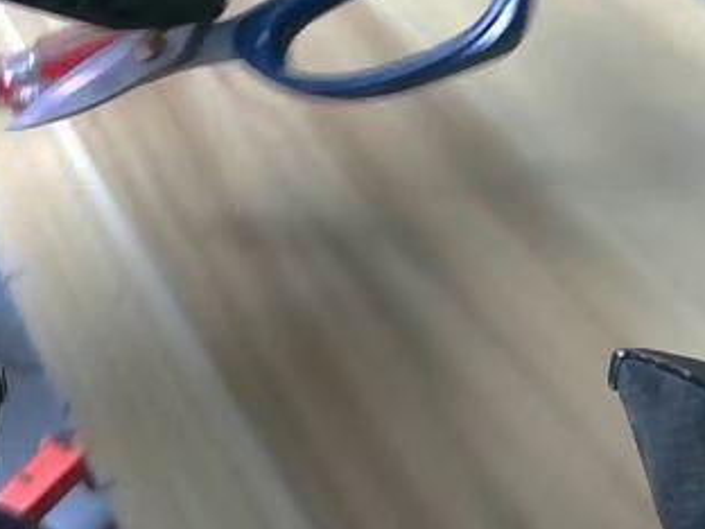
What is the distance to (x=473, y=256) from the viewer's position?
0.981 ft

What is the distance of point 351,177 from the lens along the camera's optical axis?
321 millimetres

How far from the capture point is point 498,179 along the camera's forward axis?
1.029 feet

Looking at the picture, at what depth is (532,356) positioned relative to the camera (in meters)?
0.278

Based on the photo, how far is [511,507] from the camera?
256 millimetres

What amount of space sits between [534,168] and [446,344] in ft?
0.240

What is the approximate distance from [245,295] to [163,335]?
0.031m

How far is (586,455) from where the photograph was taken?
26.2 cm

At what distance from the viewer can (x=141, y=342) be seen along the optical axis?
0.971 ft

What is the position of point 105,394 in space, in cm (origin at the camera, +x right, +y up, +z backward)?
(-8.3, -4.3, -28.8)

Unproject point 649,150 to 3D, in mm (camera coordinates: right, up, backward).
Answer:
(98, 38, -314)

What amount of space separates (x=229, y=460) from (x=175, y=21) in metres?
0.130

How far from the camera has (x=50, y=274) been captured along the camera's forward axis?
1.033 ft

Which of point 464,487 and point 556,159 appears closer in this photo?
point 464,487

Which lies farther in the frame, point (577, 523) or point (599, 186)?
point (599, 186)

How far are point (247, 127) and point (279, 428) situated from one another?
0.404ft

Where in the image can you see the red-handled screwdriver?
(53, 73)

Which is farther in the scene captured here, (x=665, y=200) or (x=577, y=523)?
(x=665, y=200)
